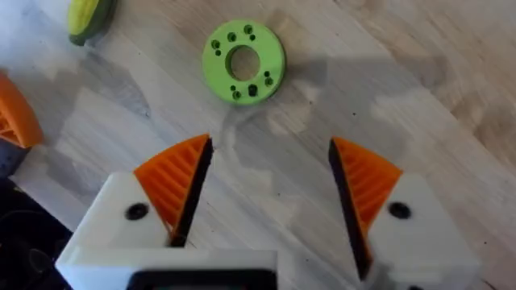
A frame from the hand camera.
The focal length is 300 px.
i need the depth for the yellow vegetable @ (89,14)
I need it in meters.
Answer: 0.312 meters.
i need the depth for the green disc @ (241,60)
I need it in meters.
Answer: 0.328 meters.
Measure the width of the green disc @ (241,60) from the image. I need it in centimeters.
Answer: 8.8 centimeters.
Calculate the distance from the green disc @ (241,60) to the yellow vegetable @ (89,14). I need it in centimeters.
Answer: 16.6 centimeters.
